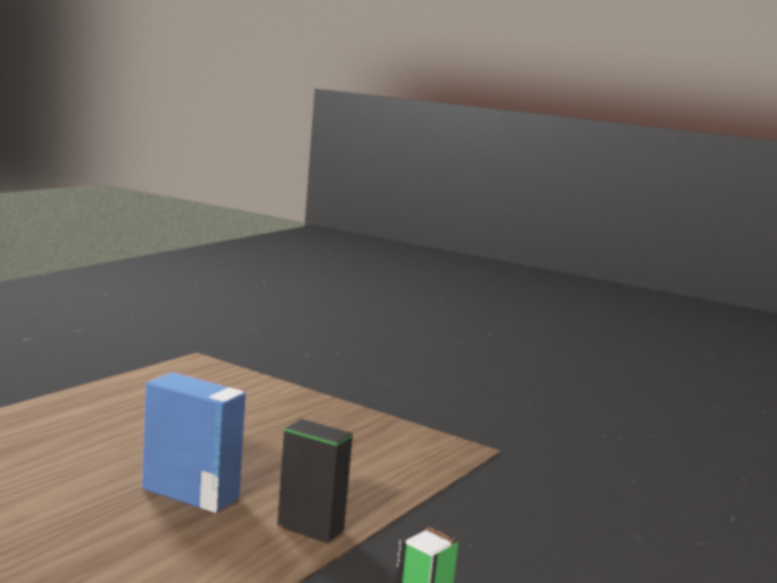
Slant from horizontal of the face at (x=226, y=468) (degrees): 90
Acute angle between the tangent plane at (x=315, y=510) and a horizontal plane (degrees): 90
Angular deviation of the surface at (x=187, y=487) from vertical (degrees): 0
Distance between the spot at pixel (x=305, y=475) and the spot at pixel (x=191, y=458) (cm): 6.1
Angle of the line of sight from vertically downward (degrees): 77
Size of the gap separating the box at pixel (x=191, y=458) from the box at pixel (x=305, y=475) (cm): 3.1
